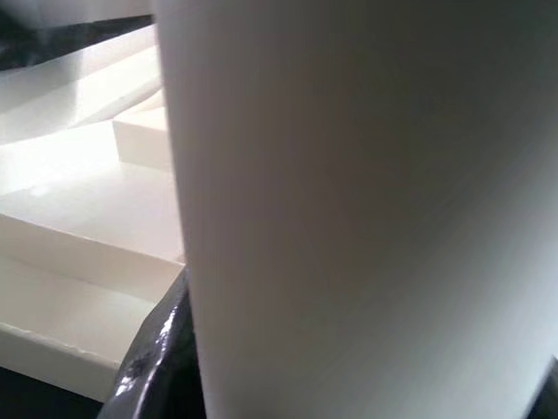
The image puts the surface at (237, 167) at a depth of 5 centimeters.
The scene depth at the surface at (453, 263) is 5 centimeters.
Comparing how far the surface at (168, 324) and the surface at (487, 19) are from the camera, the nearer is the surface at (487, 19).
The distance between the lens and the surface at (375, 221) is 5 centimeters.
From where the picture was taken, the surface at (359, 225) is about 5 centimeters away.
